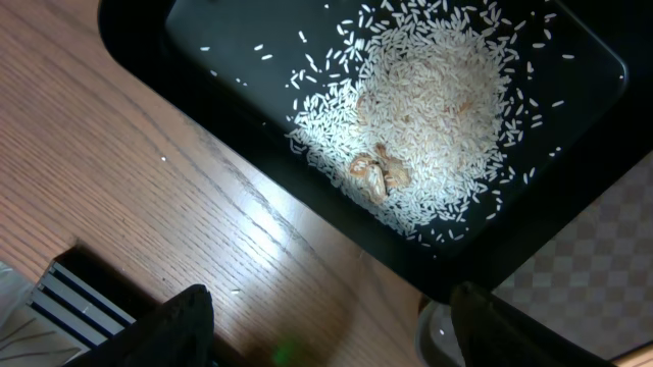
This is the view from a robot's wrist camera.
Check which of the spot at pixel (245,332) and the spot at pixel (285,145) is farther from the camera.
The spot at pixel (245,332).
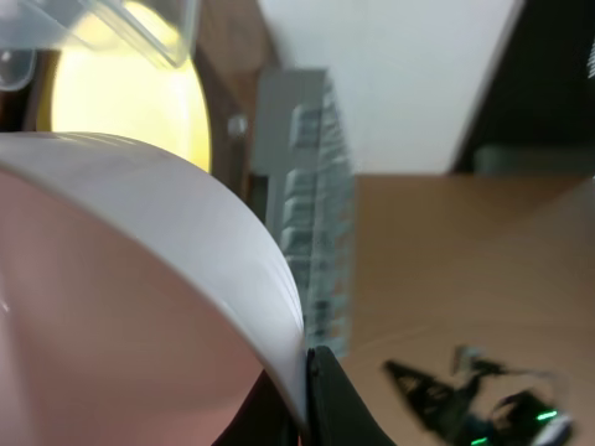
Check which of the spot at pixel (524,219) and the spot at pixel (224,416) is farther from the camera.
The spot at pixel (524,219).
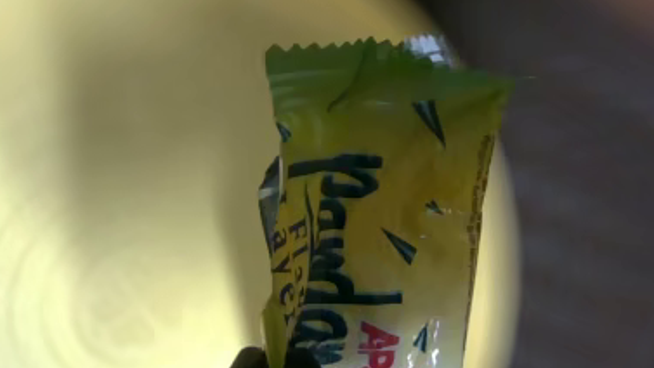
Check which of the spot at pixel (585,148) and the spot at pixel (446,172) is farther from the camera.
The spot at pixel (585,148).
